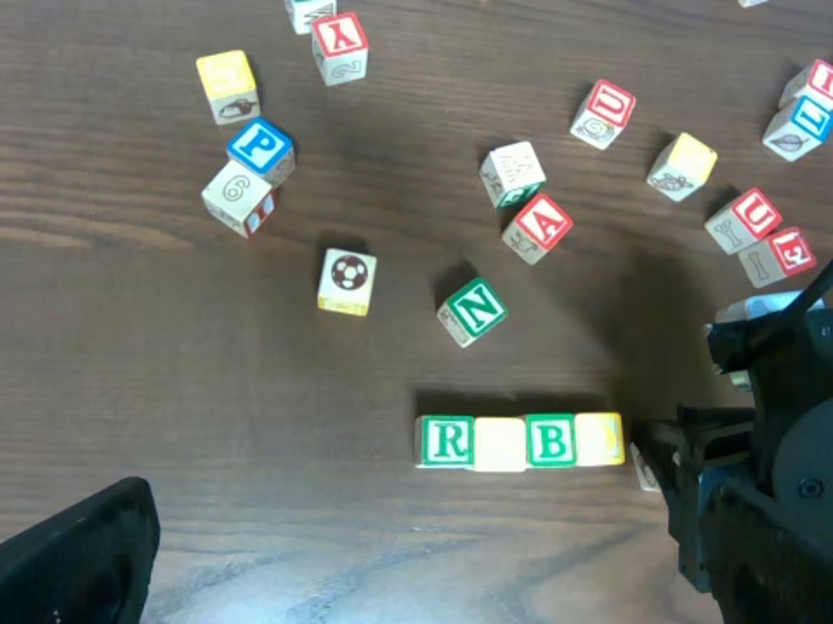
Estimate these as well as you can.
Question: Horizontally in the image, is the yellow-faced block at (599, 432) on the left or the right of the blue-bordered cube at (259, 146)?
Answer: right

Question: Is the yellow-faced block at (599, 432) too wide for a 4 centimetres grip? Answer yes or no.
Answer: no

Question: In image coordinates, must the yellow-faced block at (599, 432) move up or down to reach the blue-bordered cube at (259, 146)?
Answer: up

